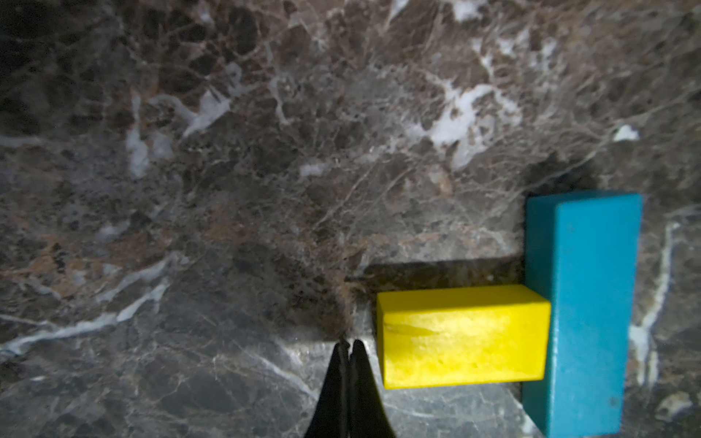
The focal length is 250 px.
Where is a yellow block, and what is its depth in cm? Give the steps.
Position in the image: (463, 335)
Edges: (377, 341), (548, 331)
Span in the image = √((548 − 377)² + (341 − 331)²) = 171 px
Physical span ≈ 6.2 cm
Depth = focal length × physical span ÷ span in the image = 250 × 6.2 ÷ 171 = 9.1 cm
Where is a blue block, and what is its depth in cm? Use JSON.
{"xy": [582, 229], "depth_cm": 8.2}
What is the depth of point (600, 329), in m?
0.088
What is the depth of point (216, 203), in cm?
9.3
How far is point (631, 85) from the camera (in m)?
0.089
